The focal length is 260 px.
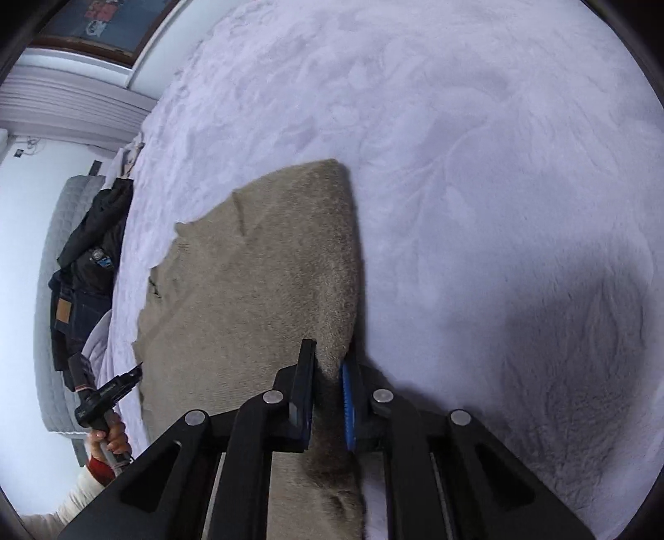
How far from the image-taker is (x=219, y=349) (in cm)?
15.8

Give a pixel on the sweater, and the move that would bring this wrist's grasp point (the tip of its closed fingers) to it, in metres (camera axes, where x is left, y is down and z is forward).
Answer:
[257,266], offset (0.039, -0.046, 0.010)

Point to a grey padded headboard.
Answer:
[54,249]

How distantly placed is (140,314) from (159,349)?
14.8 centimetres

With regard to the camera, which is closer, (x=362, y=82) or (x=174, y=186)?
(x=362, y=82)

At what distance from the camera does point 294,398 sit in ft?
0.248

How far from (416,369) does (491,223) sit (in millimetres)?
60

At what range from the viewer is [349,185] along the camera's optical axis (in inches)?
4.53

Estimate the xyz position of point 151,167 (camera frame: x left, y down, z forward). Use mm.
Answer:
(425, -282, 463)

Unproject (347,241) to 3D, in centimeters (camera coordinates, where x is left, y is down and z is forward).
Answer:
(-0.9, -1.8, 10.8)

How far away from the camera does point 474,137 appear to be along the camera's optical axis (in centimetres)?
7.7

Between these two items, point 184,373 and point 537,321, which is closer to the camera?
point 537,321

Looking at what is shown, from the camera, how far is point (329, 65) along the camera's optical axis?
5.00 inches

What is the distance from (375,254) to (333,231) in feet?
0.071

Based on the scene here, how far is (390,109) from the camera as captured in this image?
0.333 ft

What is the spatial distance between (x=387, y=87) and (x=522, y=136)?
7.5 cm

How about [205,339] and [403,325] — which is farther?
[205,339]

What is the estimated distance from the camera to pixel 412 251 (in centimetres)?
9.4

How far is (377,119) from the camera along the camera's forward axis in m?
0.106
